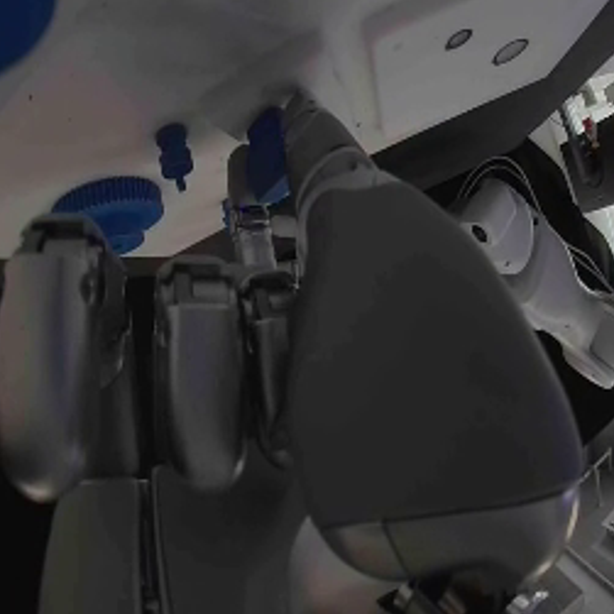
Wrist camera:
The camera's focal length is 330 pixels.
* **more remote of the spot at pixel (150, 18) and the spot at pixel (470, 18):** the spot at pixel (470, 18)
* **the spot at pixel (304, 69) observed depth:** 10.5 cm
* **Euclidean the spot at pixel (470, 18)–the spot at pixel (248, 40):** 9.1 cm
